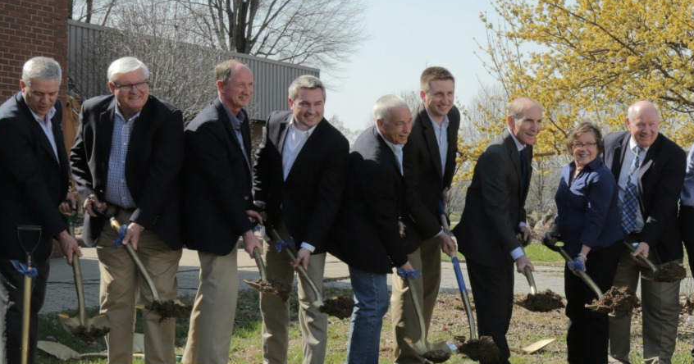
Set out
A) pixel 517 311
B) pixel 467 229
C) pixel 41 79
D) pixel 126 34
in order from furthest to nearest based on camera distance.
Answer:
pixel 126 34, pixel 517 311, pixel 467 229, pixel 41 79

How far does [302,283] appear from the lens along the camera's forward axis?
250 inches

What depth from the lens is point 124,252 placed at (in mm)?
6157

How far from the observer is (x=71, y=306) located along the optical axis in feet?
31.0

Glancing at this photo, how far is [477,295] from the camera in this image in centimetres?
671

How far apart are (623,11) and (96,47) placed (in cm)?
1582

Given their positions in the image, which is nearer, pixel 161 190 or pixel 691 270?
pixel 161 190

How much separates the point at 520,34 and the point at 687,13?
206cm

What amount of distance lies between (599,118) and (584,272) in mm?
4828

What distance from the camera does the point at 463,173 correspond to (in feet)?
38.0

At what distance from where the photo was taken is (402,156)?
6.53 metres

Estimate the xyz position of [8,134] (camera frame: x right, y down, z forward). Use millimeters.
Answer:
(-1848, -262, 5572)

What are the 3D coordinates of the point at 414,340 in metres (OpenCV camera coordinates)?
(0.46, 1.08, 6.81)

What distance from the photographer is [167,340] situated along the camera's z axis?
624 cm

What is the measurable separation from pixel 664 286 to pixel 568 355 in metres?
0.85

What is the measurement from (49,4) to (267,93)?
44.4ft

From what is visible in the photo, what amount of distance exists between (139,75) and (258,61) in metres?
20.7

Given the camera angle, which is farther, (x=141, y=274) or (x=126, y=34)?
(x=126, y=34)

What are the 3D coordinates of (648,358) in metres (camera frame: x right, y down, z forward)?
(2.18, 1.28, 7.15)

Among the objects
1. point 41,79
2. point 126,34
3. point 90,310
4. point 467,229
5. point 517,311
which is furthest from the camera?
point 126,34

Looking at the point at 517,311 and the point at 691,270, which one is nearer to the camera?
the point at 691,270

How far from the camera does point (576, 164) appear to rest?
686 cm

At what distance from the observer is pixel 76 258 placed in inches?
233
